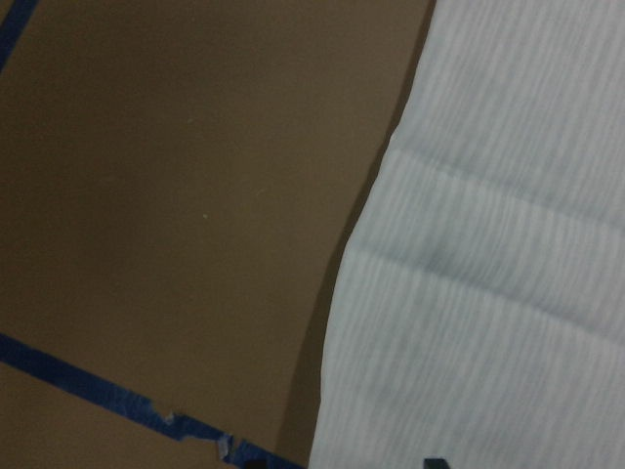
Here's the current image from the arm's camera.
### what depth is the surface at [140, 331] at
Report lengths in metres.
0.176 metres

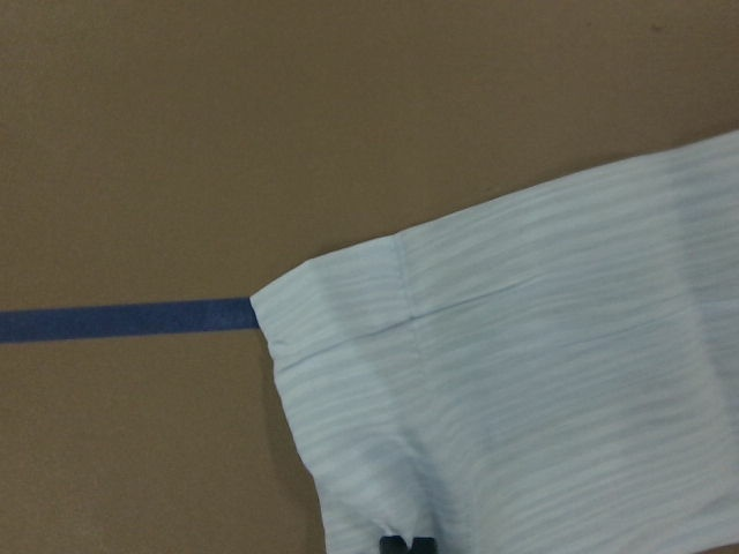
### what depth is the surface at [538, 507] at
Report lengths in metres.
0.169 metres

